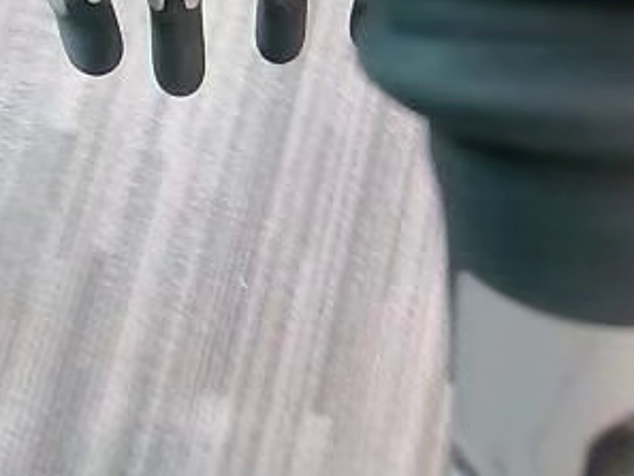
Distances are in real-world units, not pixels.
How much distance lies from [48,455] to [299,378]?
0.737ft

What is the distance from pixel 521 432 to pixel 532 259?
2.4 cm

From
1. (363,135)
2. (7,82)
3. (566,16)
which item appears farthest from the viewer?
(363,135)

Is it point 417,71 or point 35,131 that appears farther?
point 35,131

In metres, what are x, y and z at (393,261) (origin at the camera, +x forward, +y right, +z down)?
(0.654, 0.072, 0.020)

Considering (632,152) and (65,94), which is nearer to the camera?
(632,152)

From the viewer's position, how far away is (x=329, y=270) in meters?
0.621

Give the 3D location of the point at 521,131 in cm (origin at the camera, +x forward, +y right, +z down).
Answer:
(5.9, 1.7, -1.0)

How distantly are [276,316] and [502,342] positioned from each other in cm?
52.8

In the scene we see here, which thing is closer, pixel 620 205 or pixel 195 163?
pixel 620 205

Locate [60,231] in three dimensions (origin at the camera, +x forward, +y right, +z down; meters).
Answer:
(0.516, -0.214, -0.005)

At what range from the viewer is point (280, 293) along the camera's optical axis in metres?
0.599

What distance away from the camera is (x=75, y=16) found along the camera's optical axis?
146mm

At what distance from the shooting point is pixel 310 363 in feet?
2.007

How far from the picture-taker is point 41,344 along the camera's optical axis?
0.510m

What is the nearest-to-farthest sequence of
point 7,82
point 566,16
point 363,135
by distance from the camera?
point 566,16 → point 7,82 → point 363,135

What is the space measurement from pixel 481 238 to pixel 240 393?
0.537 m

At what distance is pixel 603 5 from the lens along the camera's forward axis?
0.175 ft

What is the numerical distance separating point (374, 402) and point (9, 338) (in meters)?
0.337

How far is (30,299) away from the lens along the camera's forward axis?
506 millimetres

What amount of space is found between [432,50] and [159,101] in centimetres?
52.4

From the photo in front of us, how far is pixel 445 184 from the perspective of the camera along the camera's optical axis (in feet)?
0.232

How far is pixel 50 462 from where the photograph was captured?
51.3cm
